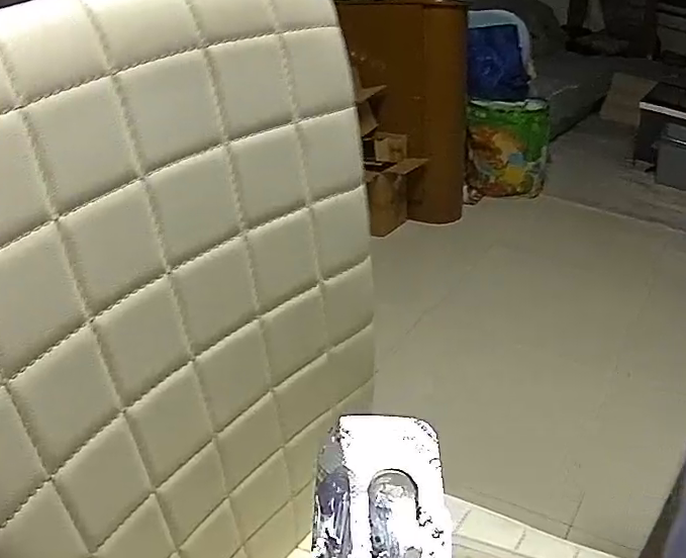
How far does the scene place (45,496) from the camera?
300 millimetres

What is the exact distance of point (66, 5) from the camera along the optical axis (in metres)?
0.309

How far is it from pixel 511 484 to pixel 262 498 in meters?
0.864

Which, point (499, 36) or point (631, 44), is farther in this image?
point (631, 44)

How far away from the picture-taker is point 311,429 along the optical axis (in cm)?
52.2

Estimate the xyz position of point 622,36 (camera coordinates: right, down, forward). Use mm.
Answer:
(2520, -2473, 5197)

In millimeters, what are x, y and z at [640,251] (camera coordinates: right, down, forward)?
(1122, -161, 2207)

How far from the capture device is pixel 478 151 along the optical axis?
2.571m

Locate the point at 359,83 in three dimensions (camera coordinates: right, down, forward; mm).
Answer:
(50, -719, 2184)

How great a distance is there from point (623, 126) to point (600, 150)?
2.525 ft

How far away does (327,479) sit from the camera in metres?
0.117

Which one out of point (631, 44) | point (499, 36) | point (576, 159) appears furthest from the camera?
point (631, 44)

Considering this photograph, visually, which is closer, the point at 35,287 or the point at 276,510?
the point at 35,287

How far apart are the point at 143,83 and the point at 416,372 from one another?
1308 mm

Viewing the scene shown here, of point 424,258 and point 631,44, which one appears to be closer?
point 424,258

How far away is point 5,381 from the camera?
27.8 cm

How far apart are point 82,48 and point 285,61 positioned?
0.148 m

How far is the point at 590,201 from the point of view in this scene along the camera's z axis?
265.0 centimetres

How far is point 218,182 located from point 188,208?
0.028 meters

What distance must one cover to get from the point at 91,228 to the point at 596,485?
118.2 centimetres

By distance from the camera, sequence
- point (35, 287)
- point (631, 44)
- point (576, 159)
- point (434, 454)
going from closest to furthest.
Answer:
point (434, 454), point (35, 287), point (576, 159), point (631, 44)

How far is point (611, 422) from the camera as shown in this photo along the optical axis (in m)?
1.363

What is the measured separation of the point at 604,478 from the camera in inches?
47.21
